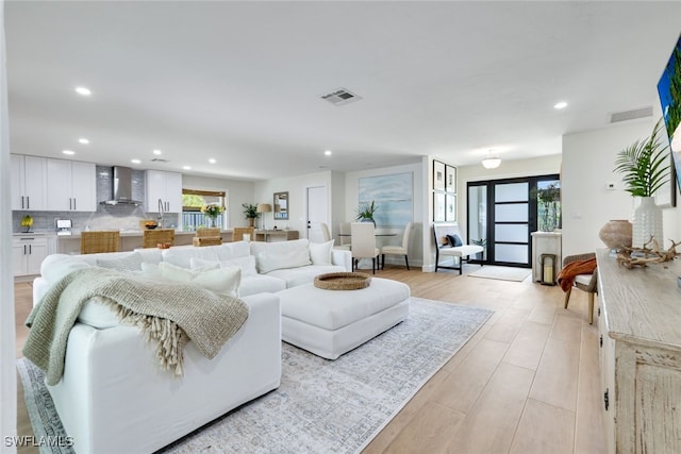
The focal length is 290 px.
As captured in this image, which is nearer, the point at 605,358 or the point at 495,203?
the point at 605,358

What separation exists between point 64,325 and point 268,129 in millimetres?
3340

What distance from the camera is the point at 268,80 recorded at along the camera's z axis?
8.57 ft

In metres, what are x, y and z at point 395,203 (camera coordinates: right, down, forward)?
(1.34, -0.57, 7.00)

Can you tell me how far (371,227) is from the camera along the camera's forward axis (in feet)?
19.1

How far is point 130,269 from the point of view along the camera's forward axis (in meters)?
2.60

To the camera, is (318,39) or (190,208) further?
(190,208)

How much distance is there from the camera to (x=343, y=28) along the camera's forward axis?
191 cm

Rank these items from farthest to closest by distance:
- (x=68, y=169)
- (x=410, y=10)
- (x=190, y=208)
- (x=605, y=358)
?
(x=190, y=208) > (x=68, y=169) > (x=410, y=10) > (x=605, y=358)

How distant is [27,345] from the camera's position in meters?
1.38

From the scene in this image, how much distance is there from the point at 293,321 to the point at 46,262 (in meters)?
2.00

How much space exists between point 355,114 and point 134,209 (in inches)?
248

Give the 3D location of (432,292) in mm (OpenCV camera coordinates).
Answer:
(1349, 967, 4195)

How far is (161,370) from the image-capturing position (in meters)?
1.29

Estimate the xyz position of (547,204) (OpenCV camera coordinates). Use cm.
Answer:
(405, -44, 560)

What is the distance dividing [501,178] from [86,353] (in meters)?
7.13

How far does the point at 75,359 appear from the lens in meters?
1.20

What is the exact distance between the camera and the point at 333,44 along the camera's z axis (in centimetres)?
208

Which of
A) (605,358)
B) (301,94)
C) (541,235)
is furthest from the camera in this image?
(541,235)

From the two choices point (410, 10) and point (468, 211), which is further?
point (468, 211)

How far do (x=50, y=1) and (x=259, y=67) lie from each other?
1.24m

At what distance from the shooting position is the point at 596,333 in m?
2.67

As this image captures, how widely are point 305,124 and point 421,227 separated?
3.79 m
